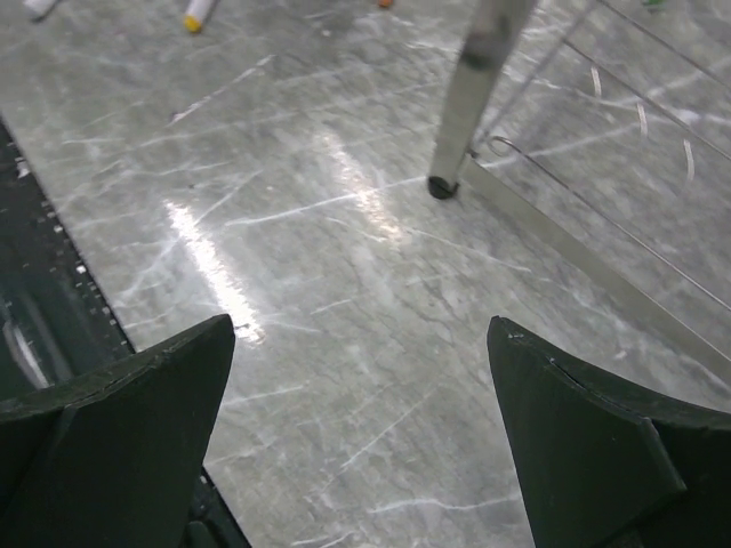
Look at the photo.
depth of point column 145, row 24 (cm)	36.9
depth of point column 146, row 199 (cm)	34.3
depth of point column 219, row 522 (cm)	30.0
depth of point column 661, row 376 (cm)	30.2
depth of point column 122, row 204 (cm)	34.3
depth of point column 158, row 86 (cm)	35.9
